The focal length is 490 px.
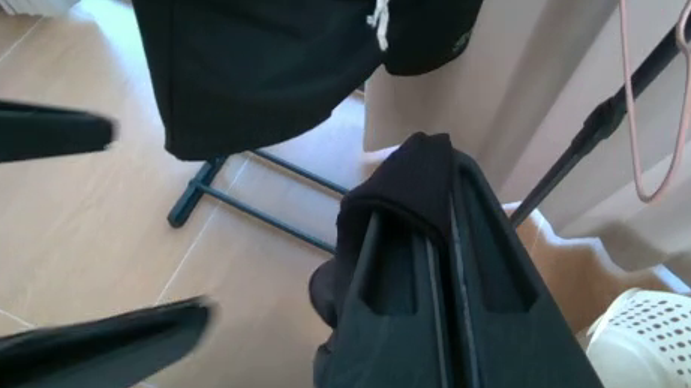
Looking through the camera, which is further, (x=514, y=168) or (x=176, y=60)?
(x=514, y=168)

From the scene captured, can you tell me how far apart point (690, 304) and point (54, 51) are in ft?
6.22

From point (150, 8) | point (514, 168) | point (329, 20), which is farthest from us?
point (514, 168)

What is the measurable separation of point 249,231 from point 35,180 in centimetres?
60.8

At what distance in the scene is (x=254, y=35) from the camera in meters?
0.53

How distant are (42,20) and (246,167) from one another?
2.878 feet

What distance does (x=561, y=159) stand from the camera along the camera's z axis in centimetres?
63.7

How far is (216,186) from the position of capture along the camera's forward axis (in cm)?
142.5

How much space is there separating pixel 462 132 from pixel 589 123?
0.63 m

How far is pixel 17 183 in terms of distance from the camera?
1413 mm

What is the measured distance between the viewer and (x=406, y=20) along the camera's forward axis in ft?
2.06

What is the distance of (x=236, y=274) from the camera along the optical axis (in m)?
1.32

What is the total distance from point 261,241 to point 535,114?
79.1 centimetres

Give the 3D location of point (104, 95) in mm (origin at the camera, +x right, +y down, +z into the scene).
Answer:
(-726, -301, 1541)

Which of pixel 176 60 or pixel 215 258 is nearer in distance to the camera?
pixel 176 60

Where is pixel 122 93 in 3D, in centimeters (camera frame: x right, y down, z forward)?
(-67.3, -30.6, 154.2)

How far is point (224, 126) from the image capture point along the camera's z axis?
2.170 ft

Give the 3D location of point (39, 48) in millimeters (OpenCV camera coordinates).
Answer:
(-956, -459, 1611)

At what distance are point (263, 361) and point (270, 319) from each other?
0.10m

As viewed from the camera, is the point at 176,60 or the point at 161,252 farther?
the point at 161,252

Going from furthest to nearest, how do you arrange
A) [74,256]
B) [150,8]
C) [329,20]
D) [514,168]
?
[74,256], [514,168], [329,20], [150,8]

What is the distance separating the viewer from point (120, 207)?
1.39 meters

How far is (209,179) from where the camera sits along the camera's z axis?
1412 mm
